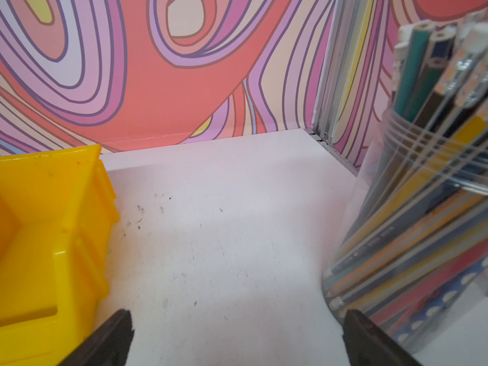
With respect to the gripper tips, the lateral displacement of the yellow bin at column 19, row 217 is 0.239 metres to the left.
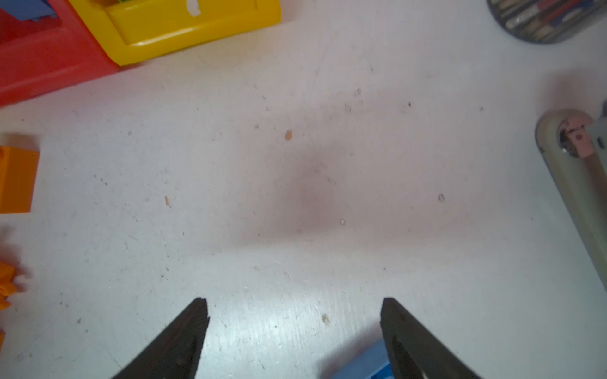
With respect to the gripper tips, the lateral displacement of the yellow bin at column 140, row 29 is 0.095 metres to the left.
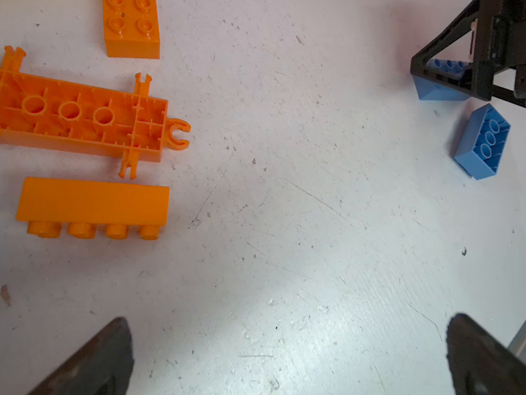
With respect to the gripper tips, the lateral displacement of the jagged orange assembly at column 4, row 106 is 0.141 metres to the left.
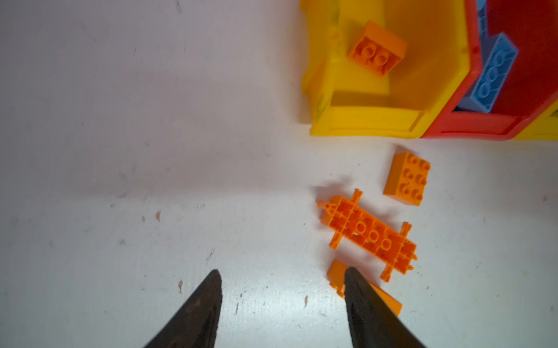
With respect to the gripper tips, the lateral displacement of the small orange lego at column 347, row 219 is 0.067 metres to the right.
